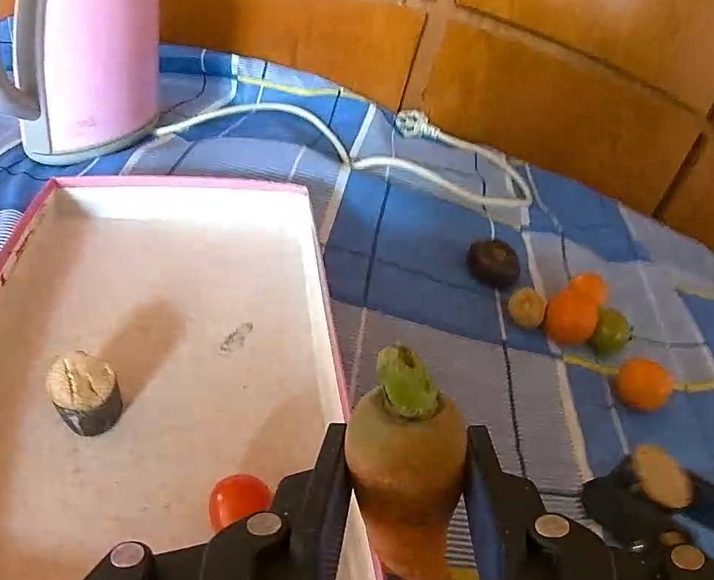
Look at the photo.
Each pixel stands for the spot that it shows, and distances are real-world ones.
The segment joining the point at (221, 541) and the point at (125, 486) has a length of twelve centimetres.
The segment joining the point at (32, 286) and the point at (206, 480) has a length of sixteen centimetres.
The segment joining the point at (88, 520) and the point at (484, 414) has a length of twenty centimetres.
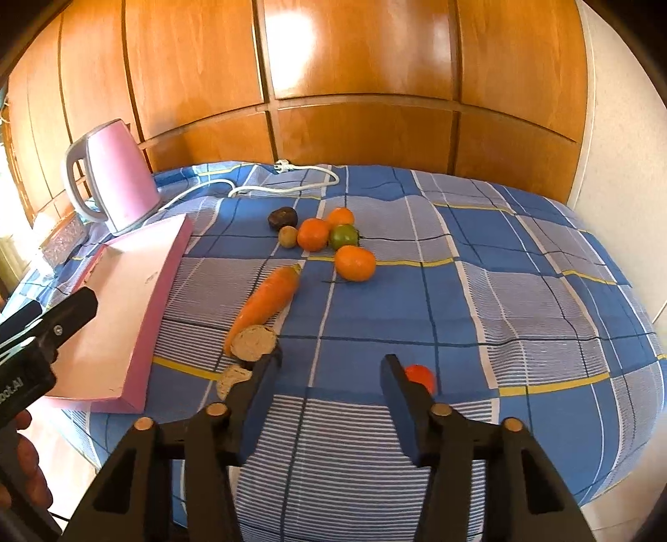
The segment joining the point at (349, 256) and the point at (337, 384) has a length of twelve centimetres.
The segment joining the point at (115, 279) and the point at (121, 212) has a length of nineteen centimetres.
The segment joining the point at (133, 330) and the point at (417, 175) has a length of fifty-one centimetres.
